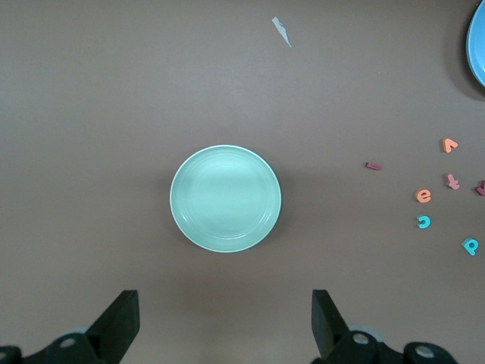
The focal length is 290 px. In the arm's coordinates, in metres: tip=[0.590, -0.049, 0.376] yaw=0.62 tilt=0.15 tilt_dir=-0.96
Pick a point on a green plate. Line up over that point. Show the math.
Green plate: pixel (224, 191)
Spot straight below the gripper: (239, 171)
Error right in the image ≈ -0.027 m
Error up in the image ≈ -0.036 m
Image right, in the arm's axes = (cos(yaw), sin(yaw)) = (cos(0.62), sin(0.62)) = (0.814, 0.581)
Image up, in the arm's axes = (-sin(yaw), cos(yaw)) = (-0.581, 0.814)
Move = error right × image right + error up × image up = -0.027 × (0.814, 0.581) + (-0.036) × (-0.581, 0.814) = (-0.001, -0.045) m
Target = tip + move = (0.590, -0.049) + (-0.001, -0.045) = (0.589, -0.094) m
Distance to move = √((-0.001)² + (-0.045)²) = 0.045 m
Already lined up (within 0.02 m)? 0.045 ≥ 0.02, so no
